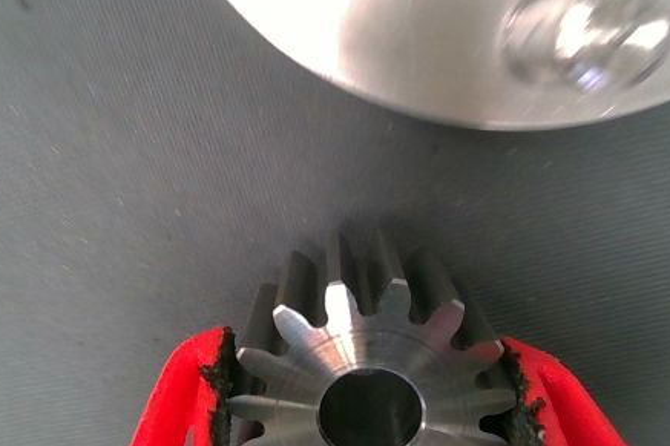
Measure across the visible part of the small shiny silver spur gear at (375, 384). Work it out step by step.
True size ≈ 3.9 cm
Edges: (239, 360), (509, 408)
Size in pixels = √((509 - 239)² + (408 - 360)²) = 274 px
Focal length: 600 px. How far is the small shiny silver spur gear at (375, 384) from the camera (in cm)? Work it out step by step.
Distance from the camera = focal length · true size / size in pixels = 600 · 3.9 / 274 = 8.5 cm
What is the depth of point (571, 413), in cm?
7.5
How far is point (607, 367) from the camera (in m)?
0.122
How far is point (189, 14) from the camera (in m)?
0.106
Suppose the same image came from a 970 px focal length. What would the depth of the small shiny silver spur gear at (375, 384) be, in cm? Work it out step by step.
Distance from the camera = focal length · true size / size in pixels = 970 · 3.9 / 274 = 13.8 cm
